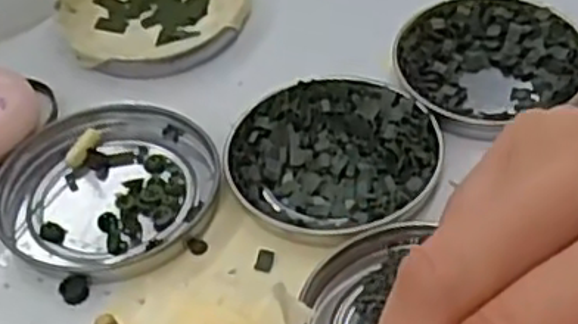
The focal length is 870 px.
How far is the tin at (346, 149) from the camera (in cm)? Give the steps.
Edge pixels: (224, 159), (442, 159)
Actual span ≈ 8.2 cm
Apparent span = 442 - 224 = 218 px
Depth = focal length × actual span / apparent span = 870 × 8.2 / 218 = 32.7 cm
